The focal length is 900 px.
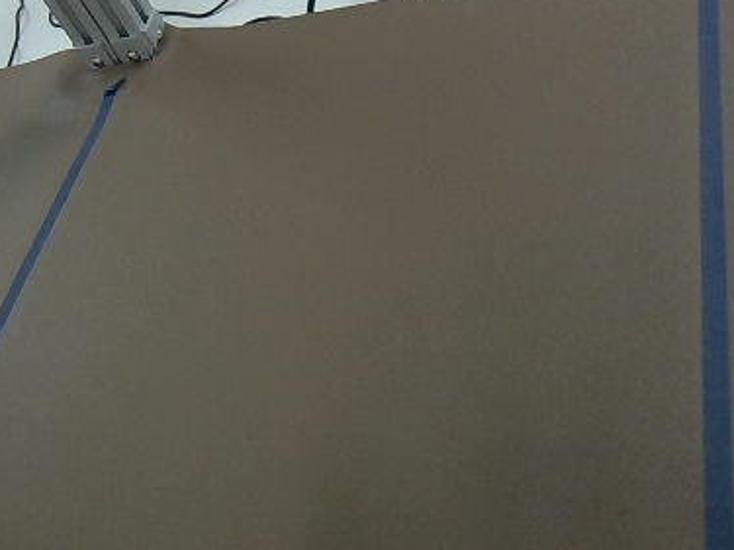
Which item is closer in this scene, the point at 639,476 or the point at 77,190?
the point at 639,476

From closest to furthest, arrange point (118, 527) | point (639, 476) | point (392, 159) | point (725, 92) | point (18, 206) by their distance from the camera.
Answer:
1. point (639, 476)
2. point (118, 527)
3. point (725, 92)
4. point (392, 159)
5. point (18, 206)

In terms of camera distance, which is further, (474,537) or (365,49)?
(365,49)

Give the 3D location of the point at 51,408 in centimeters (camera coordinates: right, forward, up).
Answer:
(-17.1, 48.2, -7.3)

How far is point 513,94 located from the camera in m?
0.510

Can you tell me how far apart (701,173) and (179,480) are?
11.20 inches

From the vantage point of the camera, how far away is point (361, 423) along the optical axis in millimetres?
415

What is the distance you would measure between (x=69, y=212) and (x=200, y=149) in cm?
9.8

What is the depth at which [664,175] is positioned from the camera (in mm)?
444

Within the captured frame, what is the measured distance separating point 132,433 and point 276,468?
88mm

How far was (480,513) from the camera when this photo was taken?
0.372m

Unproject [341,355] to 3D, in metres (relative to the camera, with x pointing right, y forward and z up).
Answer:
(-0.013, 0.441, -0.039)

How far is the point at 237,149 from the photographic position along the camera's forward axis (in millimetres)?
563

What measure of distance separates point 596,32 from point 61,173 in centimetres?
35.9

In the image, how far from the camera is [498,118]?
50.4 cm

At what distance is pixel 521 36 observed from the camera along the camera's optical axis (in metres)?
0.538

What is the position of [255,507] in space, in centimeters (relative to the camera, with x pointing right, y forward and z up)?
(-5.0, 40.6, -10.4)

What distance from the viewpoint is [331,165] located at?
20.68 inches

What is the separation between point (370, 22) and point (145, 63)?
0.581 feet

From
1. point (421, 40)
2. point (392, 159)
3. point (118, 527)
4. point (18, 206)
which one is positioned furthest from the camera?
point (18, 206)

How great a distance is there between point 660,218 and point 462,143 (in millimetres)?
118

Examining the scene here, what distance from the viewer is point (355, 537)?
15.08 inches

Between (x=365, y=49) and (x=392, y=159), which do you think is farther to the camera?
(x=365, y=49)
